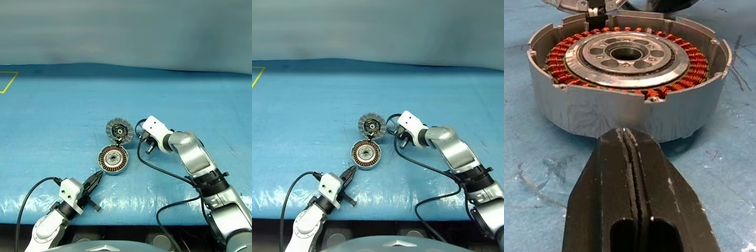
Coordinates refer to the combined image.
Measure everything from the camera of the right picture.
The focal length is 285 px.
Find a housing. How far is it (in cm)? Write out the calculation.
Pixel: (627, 75)
Opposite edges: (531, 69), (723, 81)
Size in the image = √((723 − 531)² + (81 − 69)²) = 192 px
True size ≈ 8.5 cm
Depth = focal length × true size ÷ size in the image = 285 × 8.5 ÷ 192 = 12.6 cm
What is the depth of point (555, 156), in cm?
12.6
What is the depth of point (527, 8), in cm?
28.5
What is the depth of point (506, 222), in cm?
10.0
